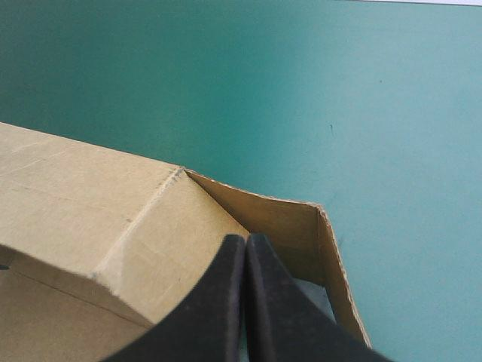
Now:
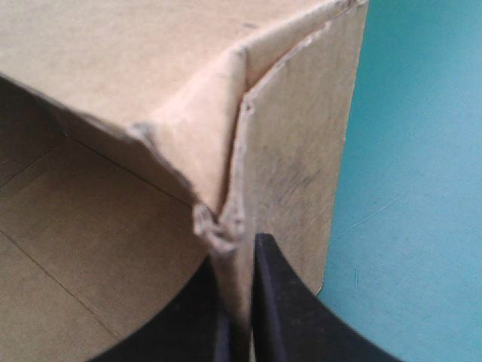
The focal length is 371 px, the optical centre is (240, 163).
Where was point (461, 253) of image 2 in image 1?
[304, 200]
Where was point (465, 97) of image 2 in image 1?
[292, 107]
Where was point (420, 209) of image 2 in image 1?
[281, 182]
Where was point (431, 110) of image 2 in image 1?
[276, 120]
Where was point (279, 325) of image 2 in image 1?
on the gripper
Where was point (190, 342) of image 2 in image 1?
on the gripper
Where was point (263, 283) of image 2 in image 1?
on the gripper
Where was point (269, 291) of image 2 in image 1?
on the gripper
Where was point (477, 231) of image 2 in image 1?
[309, 185]
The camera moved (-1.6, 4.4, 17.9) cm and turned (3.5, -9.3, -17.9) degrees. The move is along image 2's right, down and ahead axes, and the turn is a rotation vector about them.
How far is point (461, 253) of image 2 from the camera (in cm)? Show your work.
In image 1: (304, 200)
Lens distortion: small
Without the rotation = (304, 200) rotated by (-3.5, 9.3, 17.9) degrees = (349, 253)
Parallax in x = 349 − 461 = -112 px
Pixels from centre = 349 − 240 = 109 px
Depth = (focal length × move right − pixels from centre × move ahead) / parallax = (371 × (-1.6) − 109 × 17.9) / (-112) = (-593.6 − 1951.1) / (-112) = -2544.7 / (-112) = 22.7 cm
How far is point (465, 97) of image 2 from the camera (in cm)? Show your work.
In image 1: (292, 107)
Lens distortion: small
Without the rotation = (292, 107) rotated by (-3.5, 9.3, 17.9) degrees = (366, 157)
Parallax in x = 366 − 465 = -99 px
Pixels from centre = 366 − 240 = 126 px
Depth = (focal length × move right − pixels from centre × move ahead) / parallax = (371 × (-1.6) − 126 × 17.9) / (-99) = (-593.6 − 2255.4) / (-99) = -2849 / (-99) = 28.8 cm
